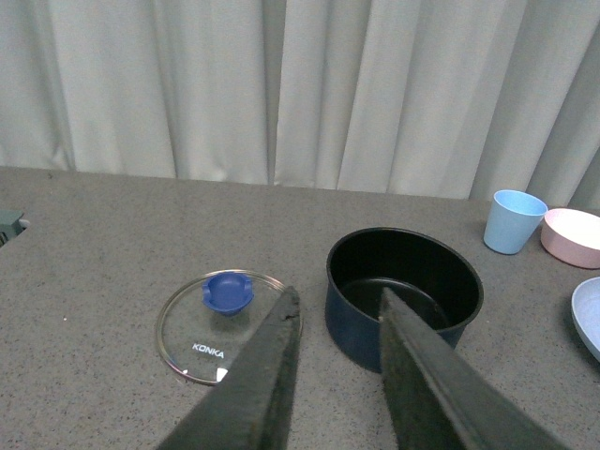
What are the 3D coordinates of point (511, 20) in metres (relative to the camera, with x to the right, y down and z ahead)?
(0.327, -0.326, 0.572)

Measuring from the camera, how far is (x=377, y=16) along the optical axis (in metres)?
0.550

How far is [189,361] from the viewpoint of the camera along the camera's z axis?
0.391 meters

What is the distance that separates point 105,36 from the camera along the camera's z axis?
0.598 m

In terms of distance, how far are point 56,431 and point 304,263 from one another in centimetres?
33.6

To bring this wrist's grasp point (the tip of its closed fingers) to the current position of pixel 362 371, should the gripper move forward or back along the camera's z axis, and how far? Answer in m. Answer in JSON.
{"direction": "forward", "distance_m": 0.296}

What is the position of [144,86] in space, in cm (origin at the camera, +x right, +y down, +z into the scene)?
(-26.6, -24.9, 64.0)

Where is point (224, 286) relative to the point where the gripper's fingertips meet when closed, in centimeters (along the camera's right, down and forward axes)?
(-9.5, 4.4, 32.0)

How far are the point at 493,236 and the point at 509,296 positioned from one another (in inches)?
4.51

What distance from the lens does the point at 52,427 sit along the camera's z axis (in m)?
0.328

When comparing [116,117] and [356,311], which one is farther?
[116,117]

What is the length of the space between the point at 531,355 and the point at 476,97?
1.395ft

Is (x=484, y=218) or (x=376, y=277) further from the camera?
(x=484, y=218)

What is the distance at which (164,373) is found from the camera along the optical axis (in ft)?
1.248

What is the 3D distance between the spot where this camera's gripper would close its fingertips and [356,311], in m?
0.270

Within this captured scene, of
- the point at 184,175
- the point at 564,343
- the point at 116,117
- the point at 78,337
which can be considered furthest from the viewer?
the point at 184,175

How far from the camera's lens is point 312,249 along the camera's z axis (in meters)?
0.574

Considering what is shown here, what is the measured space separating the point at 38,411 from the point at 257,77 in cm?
53.7

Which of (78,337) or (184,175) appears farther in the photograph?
(184,175)

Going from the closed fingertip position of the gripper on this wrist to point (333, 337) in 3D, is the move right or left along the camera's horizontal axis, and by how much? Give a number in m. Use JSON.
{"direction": "right", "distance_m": 0.028}

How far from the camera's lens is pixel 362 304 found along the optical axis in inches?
18.63

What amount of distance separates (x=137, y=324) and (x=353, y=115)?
0.464 m

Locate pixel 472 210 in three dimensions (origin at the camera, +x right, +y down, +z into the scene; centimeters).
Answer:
(33.0, -3.9, 71.2)

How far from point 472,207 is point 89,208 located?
2.285 ft

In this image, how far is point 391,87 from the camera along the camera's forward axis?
0.613 metres

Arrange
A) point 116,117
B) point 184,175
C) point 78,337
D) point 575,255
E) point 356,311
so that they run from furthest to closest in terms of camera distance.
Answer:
1. point 184,175
2. point 116,117
3. point 575,255
4. point 78,337
5. point 356,311

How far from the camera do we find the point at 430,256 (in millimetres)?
463
